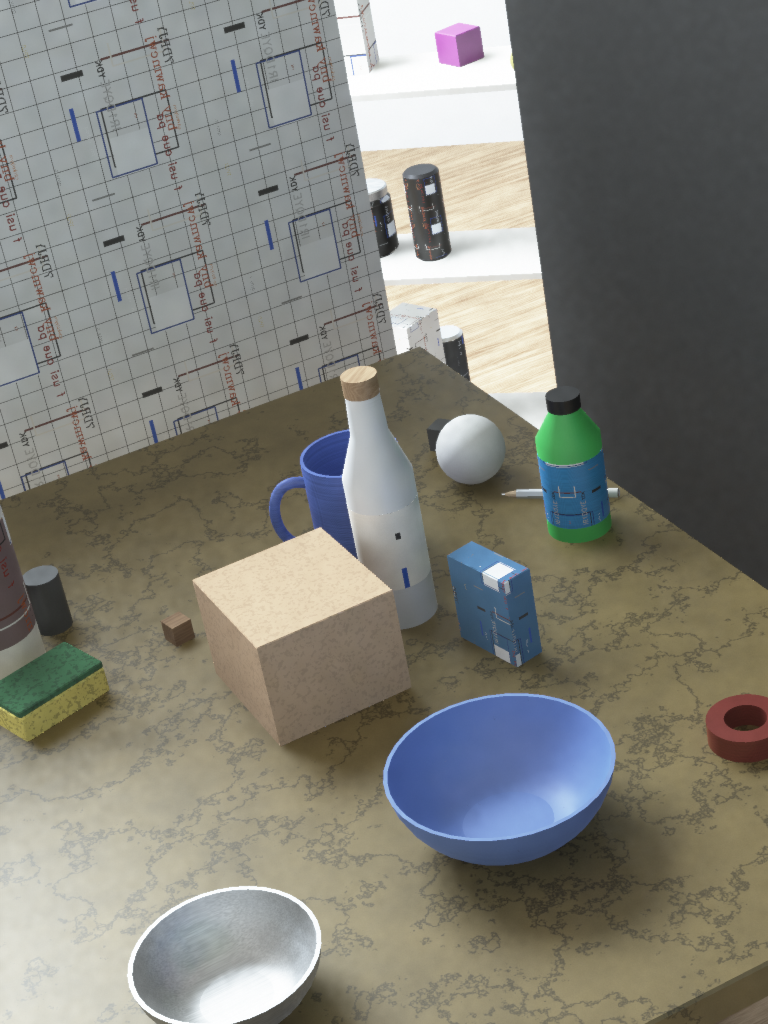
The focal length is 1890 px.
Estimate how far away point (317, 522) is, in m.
1.696
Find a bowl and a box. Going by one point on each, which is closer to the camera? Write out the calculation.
Bowl: at (227, 959), depth ≈ 129.8 cm
Box: at (303, 634), depth ≈ 147.6 cm
Depths: 129.8 < 147.6
Closer to the camera: bowl
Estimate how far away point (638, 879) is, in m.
1.308
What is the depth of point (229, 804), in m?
1.456
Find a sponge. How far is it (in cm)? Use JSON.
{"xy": [50, 690], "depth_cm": 157.7}
